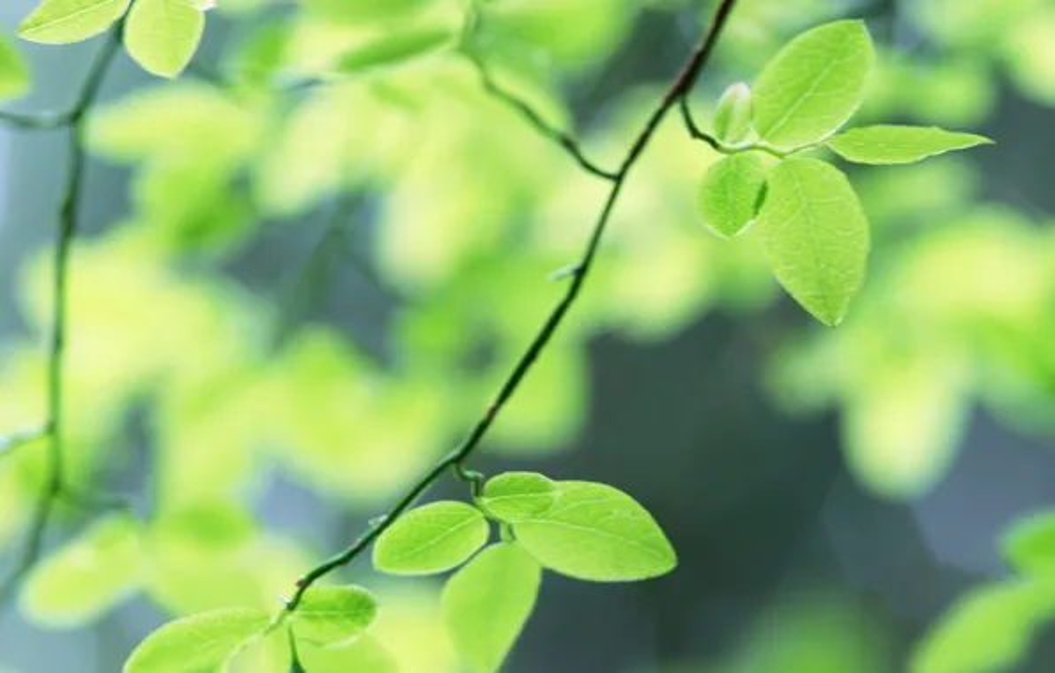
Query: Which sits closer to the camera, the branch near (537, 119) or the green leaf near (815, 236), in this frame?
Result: the green leaf
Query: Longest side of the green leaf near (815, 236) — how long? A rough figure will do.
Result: 1 inch
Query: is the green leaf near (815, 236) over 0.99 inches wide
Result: no
